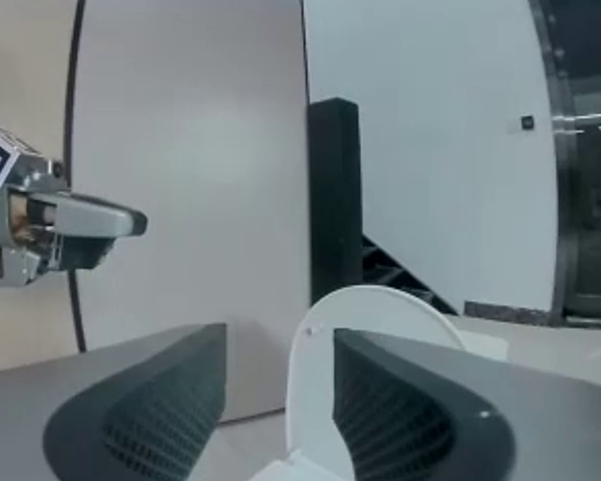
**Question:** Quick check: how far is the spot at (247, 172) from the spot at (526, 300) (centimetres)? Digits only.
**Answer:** 204.1

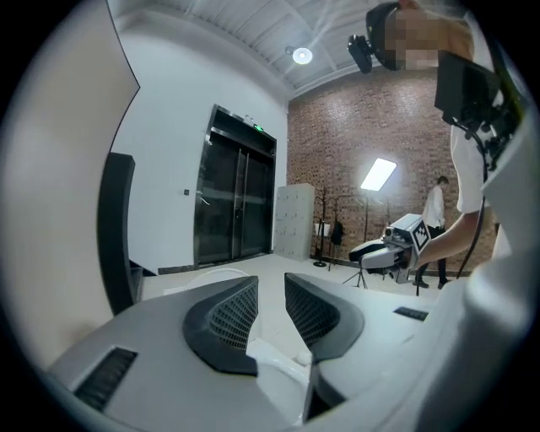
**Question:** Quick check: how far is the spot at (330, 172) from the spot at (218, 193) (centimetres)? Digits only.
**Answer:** 259.0

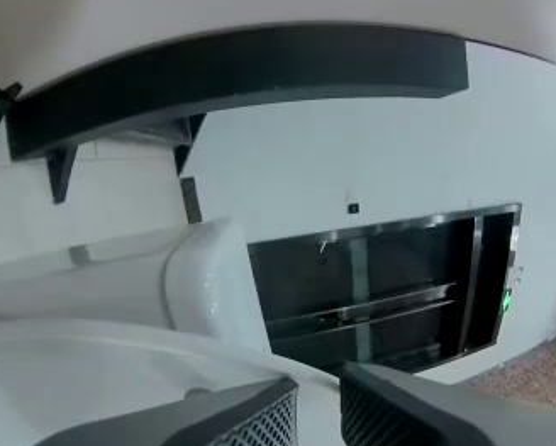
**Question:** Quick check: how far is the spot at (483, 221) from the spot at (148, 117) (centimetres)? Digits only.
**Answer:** 293.7

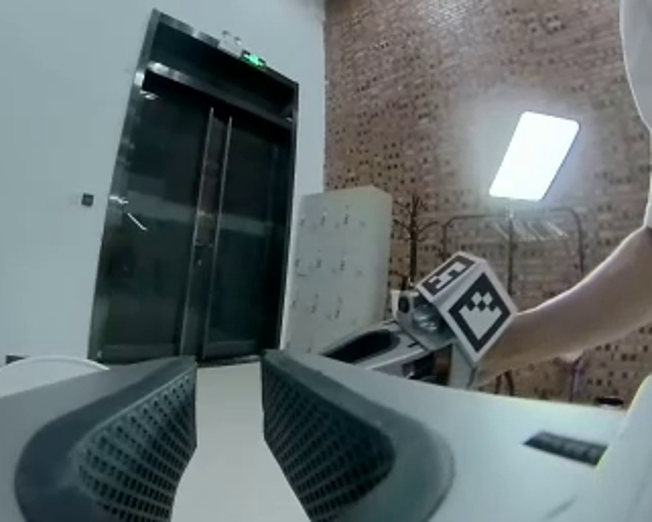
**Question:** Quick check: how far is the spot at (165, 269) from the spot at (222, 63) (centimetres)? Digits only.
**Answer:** 222.3

